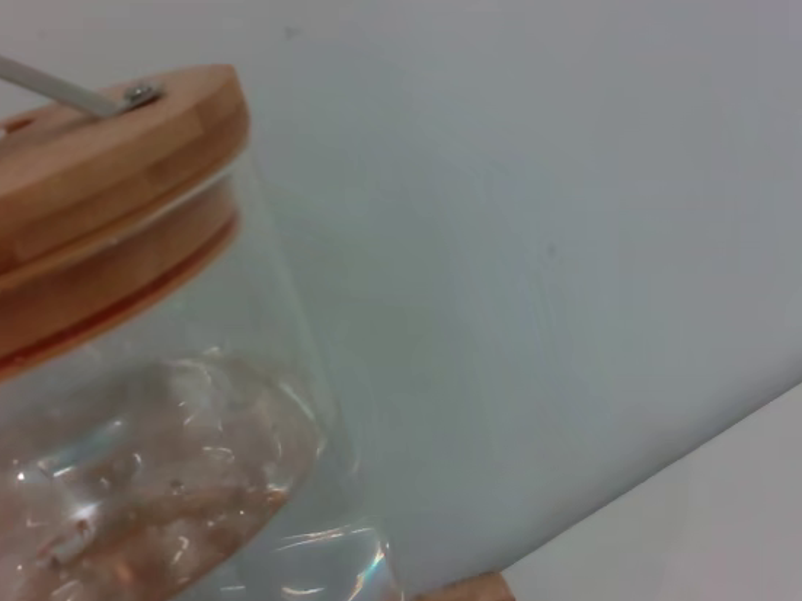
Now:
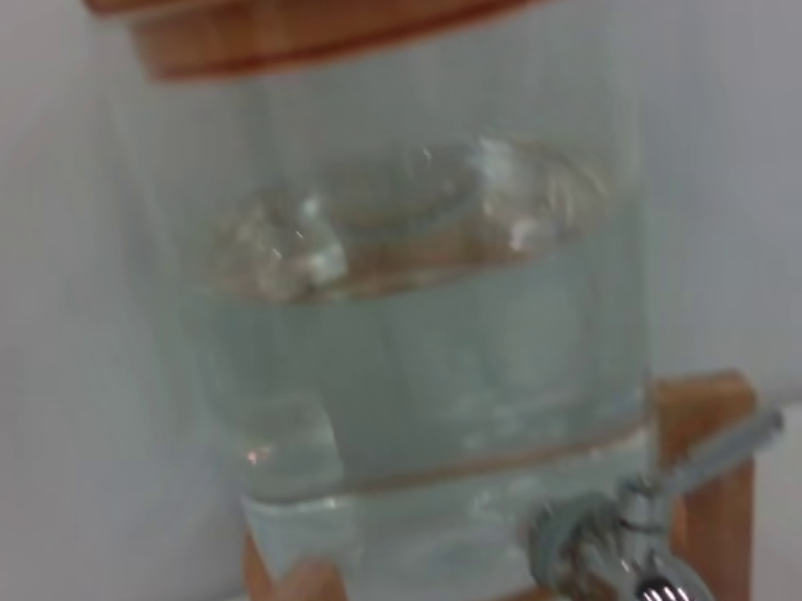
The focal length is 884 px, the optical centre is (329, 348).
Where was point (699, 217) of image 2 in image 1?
[458, 360]
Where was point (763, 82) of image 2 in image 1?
[491, 225]
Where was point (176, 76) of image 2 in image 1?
out of view
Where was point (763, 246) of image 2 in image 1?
[525, 376]
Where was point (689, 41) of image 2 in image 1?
[411, 200]
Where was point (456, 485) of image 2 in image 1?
out of view
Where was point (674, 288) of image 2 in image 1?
[449, 432]
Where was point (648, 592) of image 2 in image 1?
out of view
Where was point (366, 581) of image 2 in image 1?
out of view
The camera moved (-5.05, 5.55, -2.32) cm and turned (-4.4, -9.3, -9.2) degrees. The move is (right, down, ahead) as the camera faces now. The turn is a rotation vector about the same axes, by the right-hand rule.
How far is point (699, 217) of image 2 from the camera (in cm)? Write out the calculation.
In image 1: (458, 360)
Lens distortion: small
Corrected for the turn = (458, 360) rotated by (4.4, 9.3, 9.2) degrees = (611, 324)
Parallax in y = 324 − 217 = 107 px
Pixels from centre = 324 − 348 = -24 px
Depth = (focal length × move down − pixels from centre × move ahead) ÷ parallax = (884 × 5.55 − (-24) × (-2.32)) ÷ 107 = (4906.2 − 55.68) ÷ 107 = 4850.52 ÷ 107 = 45.3 cm
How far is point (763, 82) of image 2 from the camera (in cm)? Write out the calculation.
In image 1: (491, 225)
Lens distortion: small
Corrected for the turn = (491, 225) rotated by (4.4, 9.3, 9.2) degrees = (673, 189)
Parallax in y = 189 − 82 = 107 px
Pixels from centre = 189 − 348 = -159 px
Depth = (focal length × move down − pixels from centre × move ahead) ÷ parallax = (884 × 5.55 − (-159) × (-2.32)) ÷ 107 = (4906.2 − 368.88) ÷ 107 = 4537.32 ÷ 107 = 42.4 cm
